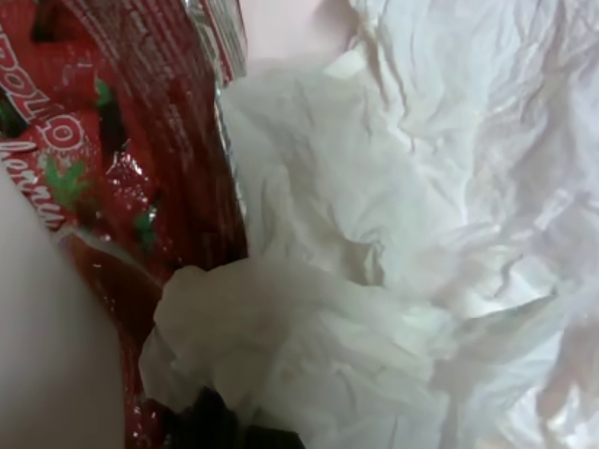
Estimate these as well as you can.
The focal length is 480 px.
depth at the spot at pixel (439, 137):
10 centimeters
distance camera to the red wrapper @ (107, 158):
9 centimeters
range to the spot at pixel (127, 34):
9 centimeters
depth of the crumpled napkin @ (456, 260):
10 centimeters
